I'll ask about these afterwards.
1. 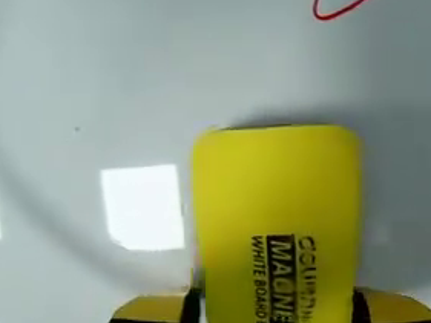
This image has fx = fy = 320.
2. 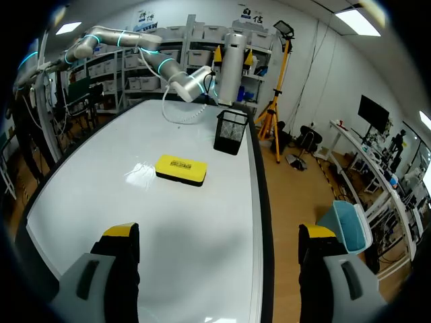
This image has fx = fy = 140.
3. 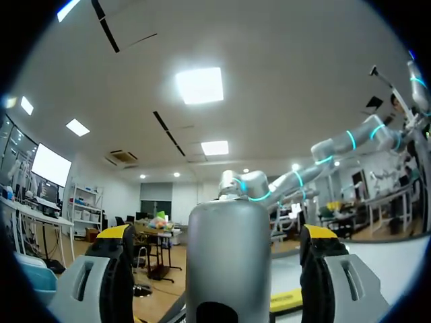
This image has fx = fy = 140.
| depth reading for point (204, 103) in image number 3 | 2.115 m |
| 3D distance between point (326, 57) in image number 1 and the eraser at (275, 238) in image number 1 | 0.069 m |
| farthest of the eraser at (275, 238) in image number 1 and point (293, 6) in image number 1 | point (293, 6) in image number 1 |
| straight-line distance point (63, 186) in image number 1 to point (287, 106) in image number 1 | 0.102 m |
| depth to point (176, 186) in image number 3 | 5.420 m |
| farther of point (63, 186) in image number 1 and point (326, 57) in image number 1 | point (63, 186) in image number 1 |
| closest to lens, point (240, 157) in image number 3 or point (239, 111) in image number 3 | point (239, 111) in image number 3 |
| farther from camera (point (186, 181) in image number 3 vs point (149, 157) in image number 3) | point (186, 181) in image number 3 |
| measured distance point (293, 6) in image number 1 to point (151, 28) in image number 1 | 0.057 m |
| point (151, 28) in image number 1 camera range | 0.121 m |
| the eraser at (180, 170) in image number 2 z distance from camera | 0.285 m |
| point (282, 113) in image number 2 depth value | 2.367 m |
